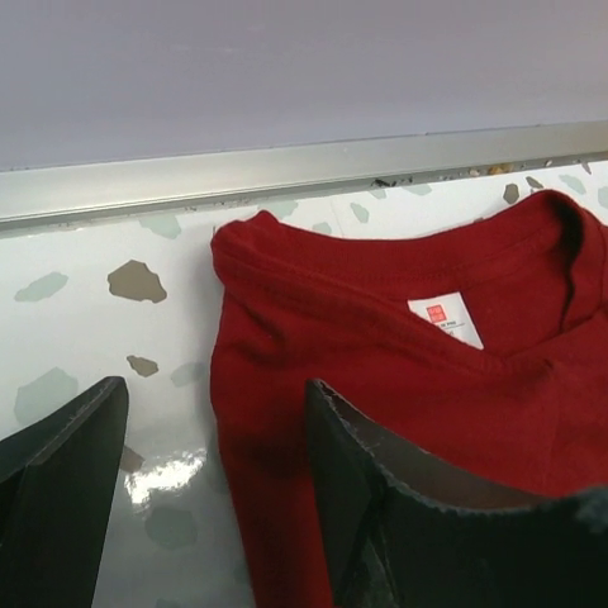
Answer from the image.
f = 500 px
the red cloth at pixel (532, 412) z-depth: 165mm
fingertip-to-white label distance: 106mm
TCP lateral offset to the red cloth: right by 107mm
